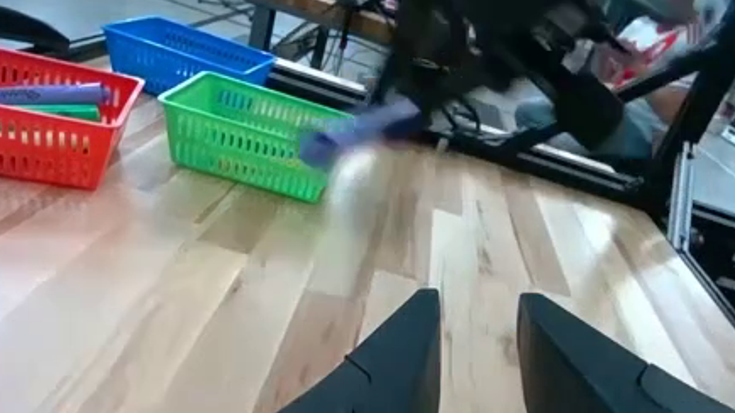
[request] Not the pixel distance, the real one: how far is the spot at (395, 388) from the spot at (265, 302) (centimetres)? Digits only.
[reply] 30.4
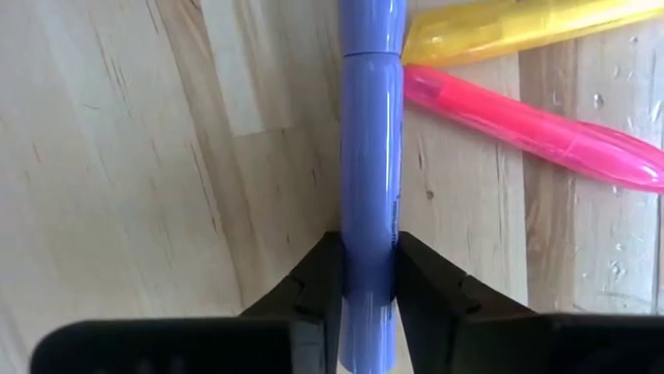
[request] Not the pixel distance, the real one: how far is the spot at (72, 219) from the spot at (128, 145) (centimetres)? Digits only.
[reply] 2.8
